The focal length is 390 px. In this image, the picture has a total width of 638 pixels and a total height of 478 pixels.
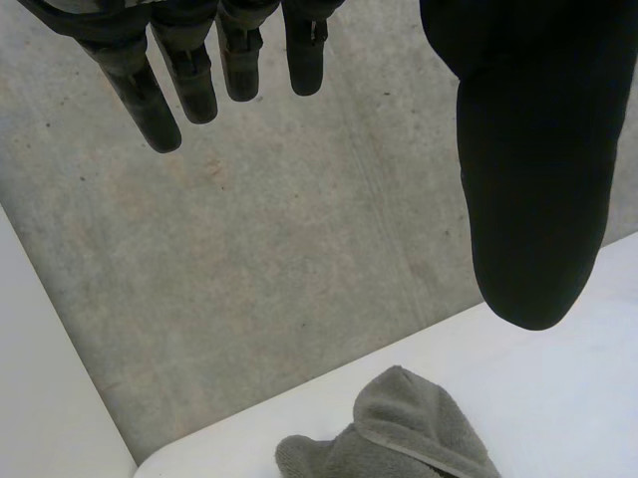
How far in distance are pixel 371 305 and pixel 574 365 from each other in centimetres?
32.2

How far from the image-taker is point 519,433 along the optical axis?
16.94 inches

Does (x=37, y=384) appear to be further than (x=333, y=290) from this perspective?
No

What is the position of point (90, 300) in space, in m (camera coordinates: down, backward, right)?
(0.095, -0.637, -0.377)

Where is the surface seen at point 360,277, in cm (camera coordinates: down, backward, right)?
(6.3, -70.7, 7.3)

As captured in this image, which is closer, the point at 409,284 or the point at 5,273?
the point at 5,273

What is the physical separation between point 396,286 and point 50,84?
0.653 metres

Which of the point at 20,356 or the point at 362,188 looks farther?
the point at 362,188

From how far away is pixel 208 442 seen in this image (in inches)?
25.05

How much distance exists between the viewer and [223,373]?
686mm

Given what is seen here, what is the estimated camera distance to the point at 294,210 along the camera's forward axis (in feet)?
2.216

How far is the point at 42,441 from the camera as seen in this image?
485 mm

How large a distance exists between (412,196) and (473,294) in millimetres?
225

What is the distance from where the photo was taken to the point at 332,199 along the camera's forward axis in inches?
26.93

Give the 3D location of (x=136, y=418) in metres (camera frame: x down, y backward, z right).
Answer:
(0.305, -0.670, -0.317)

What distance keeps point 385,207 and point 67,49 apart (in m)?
0.564

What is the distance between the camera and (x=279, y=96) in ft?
2.139

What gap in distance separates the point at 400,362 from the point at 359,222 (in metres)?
0.250

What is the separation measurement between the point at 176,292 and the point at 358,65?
0.495 metres

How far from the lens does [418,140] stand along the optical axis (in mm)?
698

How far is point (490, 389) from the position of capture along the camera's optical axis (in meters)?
0.510
